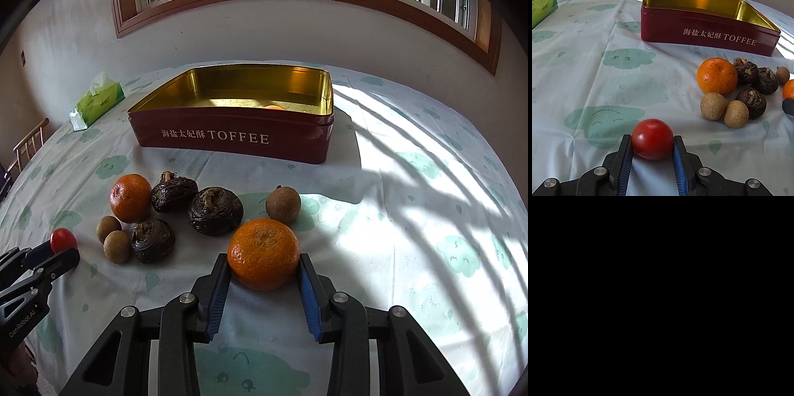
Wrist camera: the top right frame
For my lab report, what is the width of the small red tomato at column 652, row 138, in cm? 2.9
depth from camera for the small red tomato at column 652, row 138
Answer in cm. 10.3
